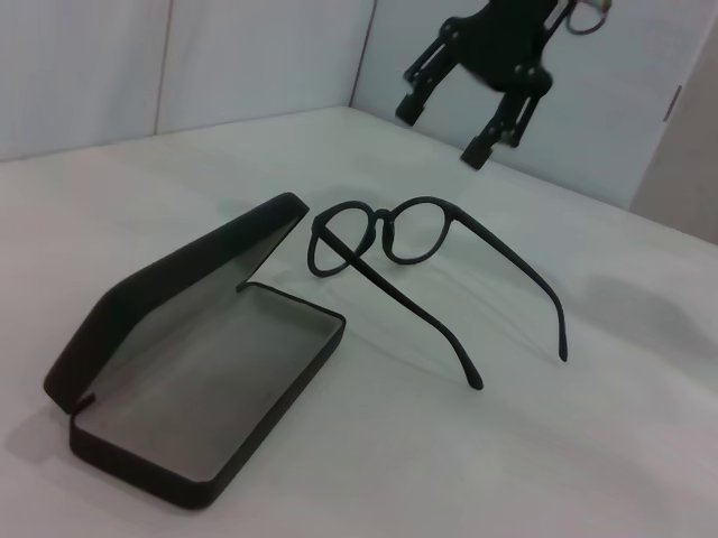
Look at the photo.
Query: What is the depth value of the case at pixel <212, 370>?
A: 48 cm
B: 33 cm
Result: B
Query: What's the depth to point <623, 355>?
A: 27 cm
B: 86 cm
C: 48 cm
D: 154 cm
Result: C
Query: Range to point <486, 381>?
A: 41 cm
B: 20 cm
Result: A
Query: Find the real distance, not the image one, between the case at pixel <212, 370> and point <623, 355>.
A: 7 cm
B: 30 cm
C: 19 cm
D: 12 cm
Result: B
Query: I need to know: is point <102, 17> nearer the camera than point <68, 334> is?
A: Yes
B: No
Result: B
